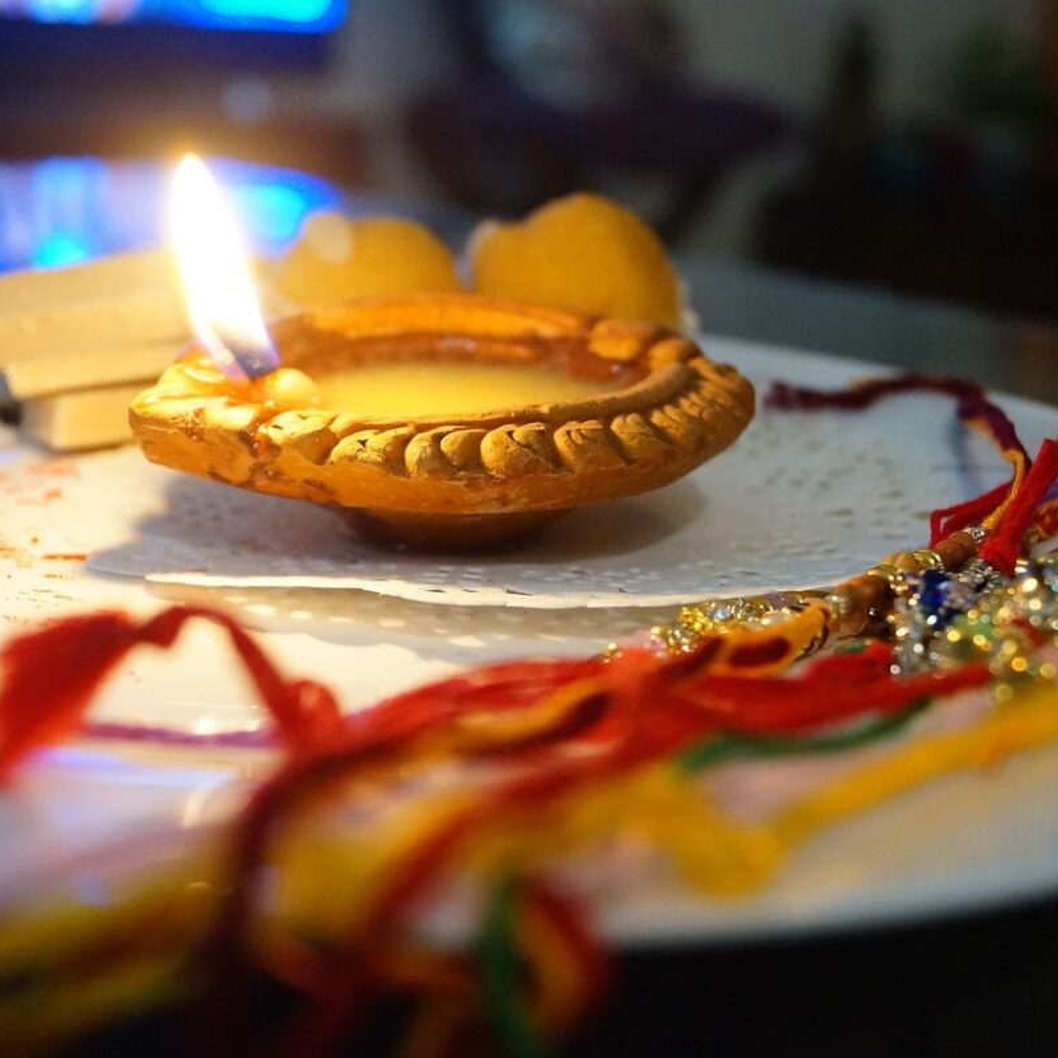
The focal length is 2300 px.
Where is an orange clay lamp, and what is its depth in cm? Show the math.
Location: (422, 397)
Edges: (173, 364), (733, 441)
Size in the image = √((733 − 173)² + (441 − 364)²) = 565 px
Physical size ≈ 7.0 cm
Depth = focal length × physical size ÷ size in the image = 2300 × 7.0 ÷ 565 = 28.5 cm
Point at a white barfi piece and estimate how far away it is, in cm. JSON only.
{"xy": [62, 311], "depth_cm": 33.2}
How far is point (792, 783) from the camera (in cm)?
20.2
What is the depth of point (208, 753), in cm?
22.0
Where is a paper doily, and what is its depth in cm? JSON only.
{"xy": [647, 538], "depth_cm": 28.9}
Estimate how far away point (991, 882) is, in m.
0.194
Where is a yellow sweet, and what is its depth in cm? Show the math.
Location: (578, 262)
Edges: (471, 244), (677, 278)
Size in the image = √((677 − 471)² + (278 − 244)²) = 209 px
Physical size ≈ 3.2 cm
Depth = focal length × physical size ÷ size in the image = 2300 × 3.2 ÷ 209 = 35.2 cm
